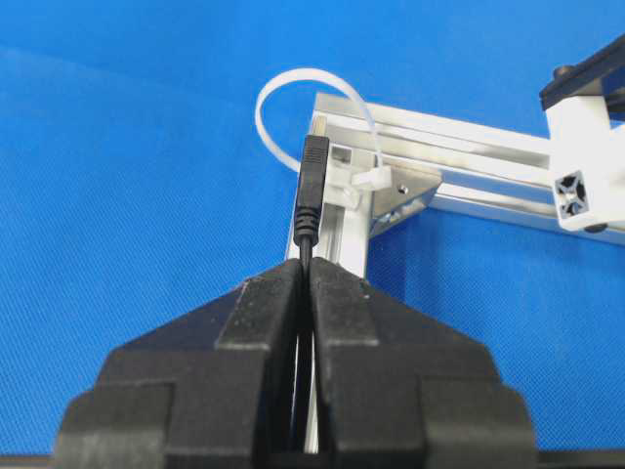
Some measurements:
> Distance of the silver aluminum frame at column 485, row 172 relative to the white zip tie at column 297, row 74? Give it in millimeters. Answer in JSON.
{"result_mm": 105}
